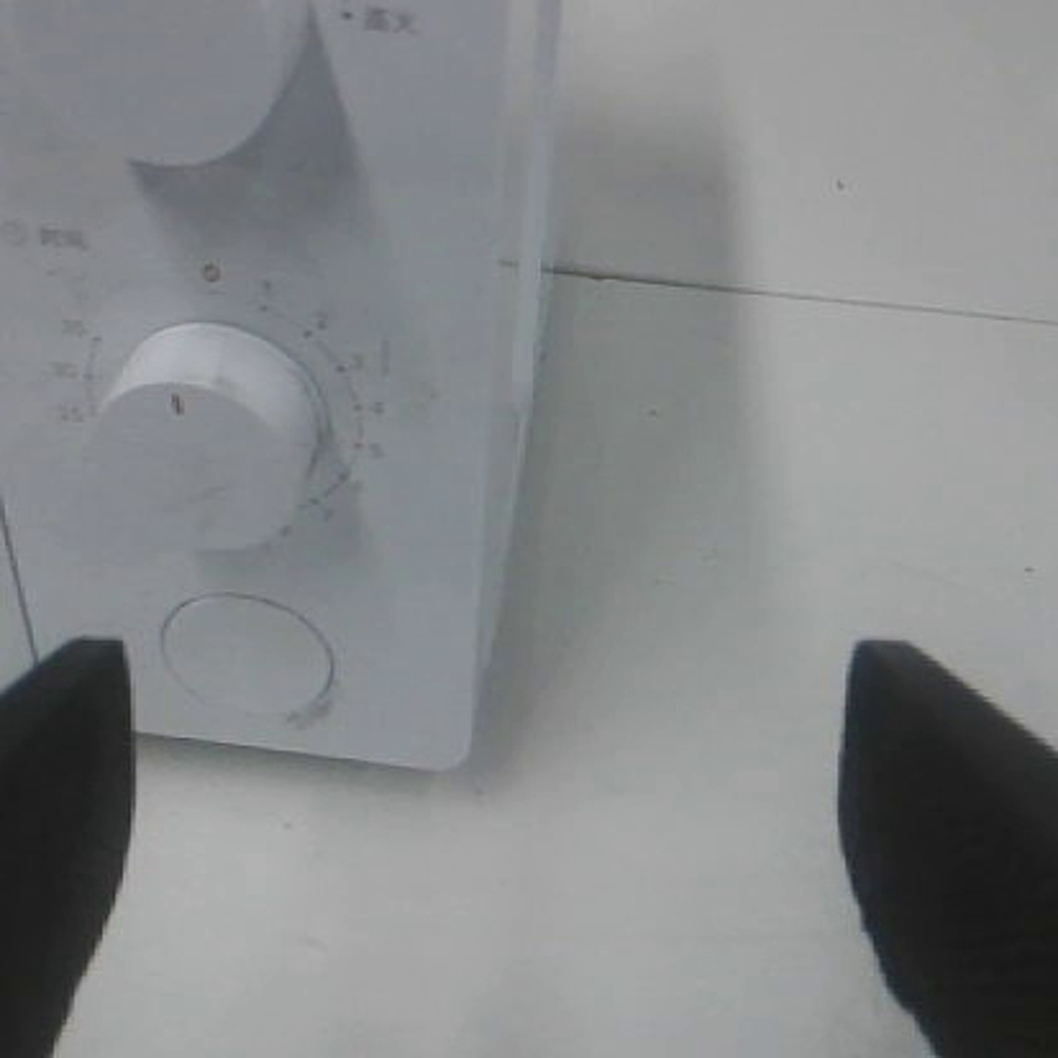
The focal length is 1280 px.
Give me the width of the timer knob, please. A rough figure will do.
around 4 centimeters
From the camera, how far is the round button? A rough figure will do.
around 26 centimeters
